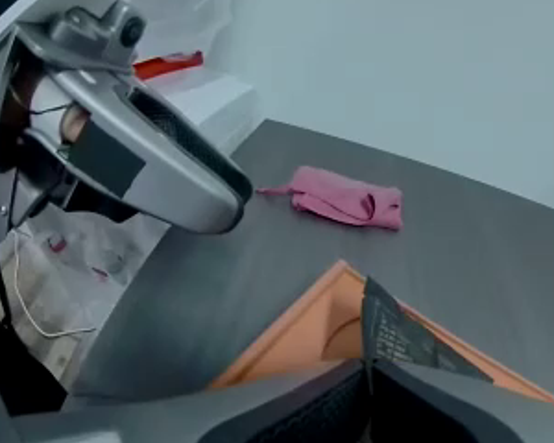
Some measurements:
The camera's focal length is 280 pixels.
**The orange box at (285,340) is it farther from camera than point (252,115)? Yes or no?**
no

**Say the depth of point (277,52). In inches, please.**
19 in

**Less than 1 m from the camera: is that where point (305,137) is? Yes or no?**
yes

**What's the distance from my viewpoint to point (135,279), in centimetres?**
27 cm

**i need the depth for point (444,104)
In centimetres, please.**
43 cm

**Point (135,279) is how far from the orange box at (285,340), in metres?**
0.18 m

